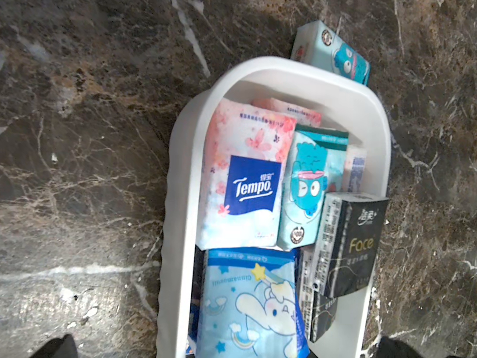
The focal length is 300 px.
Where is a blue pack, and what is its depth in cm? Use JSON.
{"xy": [247, 348], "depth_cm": 16.7}
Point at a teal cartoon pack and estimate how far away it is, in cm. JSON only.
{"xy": [318, 150], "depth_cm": 18.2}
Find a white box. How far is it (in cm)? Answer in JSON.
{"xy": [282, 79], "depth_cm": 17.2}
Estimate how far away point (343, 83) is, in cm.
18.1
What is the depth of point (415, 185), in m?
0.375
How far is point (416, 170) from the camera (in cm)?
37.2
